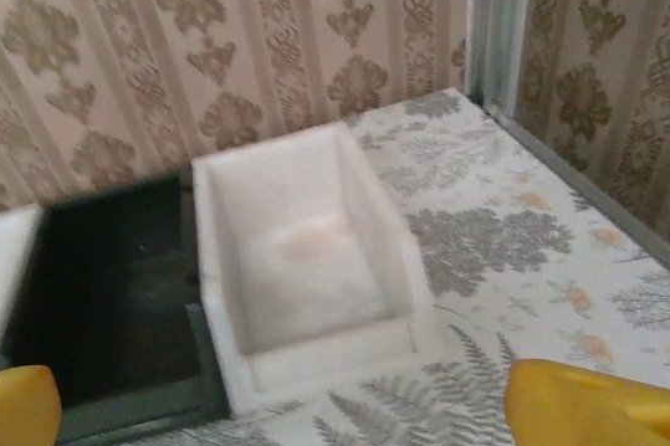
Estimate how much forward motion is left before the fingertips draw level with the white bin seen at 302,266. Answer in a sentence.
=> The fingertips would draw even with the white bin seen at 302,266 after a forward move of 24.9 centimeters.
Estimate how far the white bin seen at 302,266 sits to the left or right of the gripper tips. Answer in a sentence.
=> To line the gripper up with the white bin seen at 302,266, it needs to move 2.1 centimeters right.
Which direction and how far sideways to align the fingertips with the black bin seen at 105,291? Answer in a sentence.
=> The horizontal offset in the image from the tool tip to the black bin seen at 105,291 is 13.9 centimeters left.
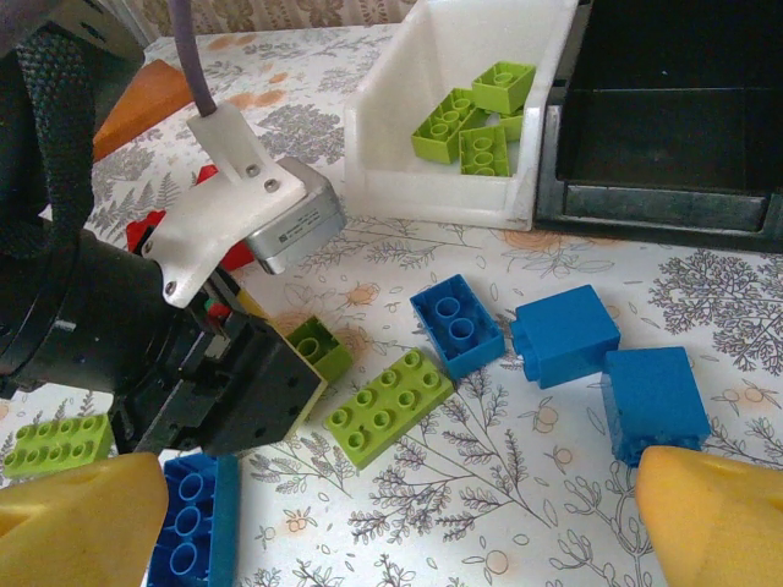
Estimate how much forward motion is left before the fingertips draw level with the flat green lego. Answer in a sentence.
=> The fingertips would draw even with the flat green lego after a forward move of 12.7 centimeters.
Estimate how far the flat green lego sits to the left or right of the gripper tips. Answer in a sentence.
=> To line the gripper up with the flat green lego, it needs to move 0.3 centimeters left.
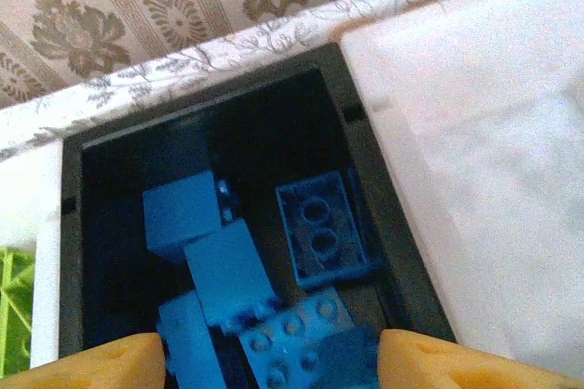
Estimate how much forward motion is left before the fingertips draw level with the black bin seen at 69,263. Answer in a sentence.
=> The fingertips would draw even with the black bin seen at 69,263 after a forward move of 4.9 centimeters.
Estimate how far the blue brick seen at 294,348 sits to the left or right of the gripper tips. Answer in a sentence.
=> To line the gripper up with the blue brick seen at 294,348, it needs to move 1.1 centimeters right.
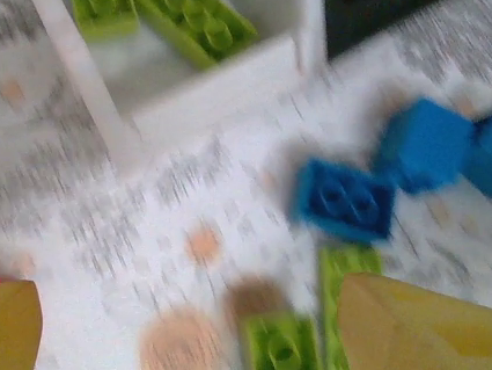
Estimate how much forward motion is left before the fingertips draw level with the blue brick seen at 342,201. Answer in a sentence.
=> The fingertips would draw even with the blue brick seen at 342,201 after a forward move of 12.0 centimeters.
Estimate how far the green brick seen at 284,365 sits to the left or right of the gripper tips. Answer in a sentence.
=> To line the gripper up with the green brick seen at 284,365, it needs to move 4.4 centimeters right.
